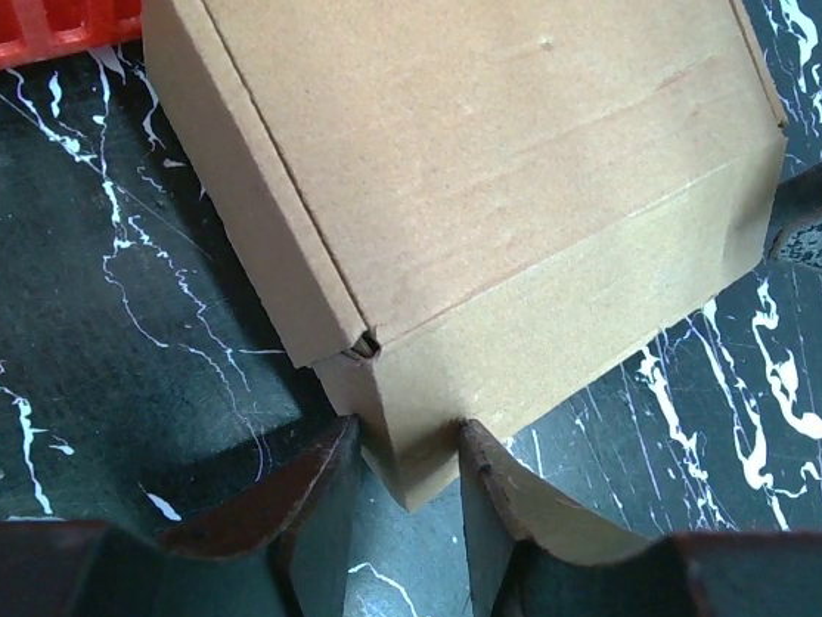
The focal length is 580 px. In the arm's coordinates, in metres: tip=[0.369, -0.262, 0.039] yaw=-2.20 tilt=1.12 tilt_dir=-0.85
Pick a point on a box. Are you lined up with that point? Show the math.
Box: pixel (472, 195)
Going straight down, the gripper lands at: (406, 434)
Offset right in the image: about 0.004 m
Offset up in the image: about 0.055 m
Image right, in the arm's axes = (cos(yaw), sin(yaw)) = (cos(-2.20), sin(-2.20)) = (-0.589, -0.808)
Image up, in the arm's axes = (-sin(yaw), cos(yaw)) = (0.808, -0.589)
Move = offset right * image right + offset up * image up = 0.004 * (-0.589, -0.808) + 0.055 * (0.808, -0.589) = (0.042, -0.036) m
Goal = tip + move = (0.369, -0.262) + (0.042, -0.036) = (0.411, -0.298) m
Distance to move = sqrt(0.042^2 + (-0.036)^2) = 0.055 m
Lined up (within 0.02 m)? 0.055 >= 0.02, so no
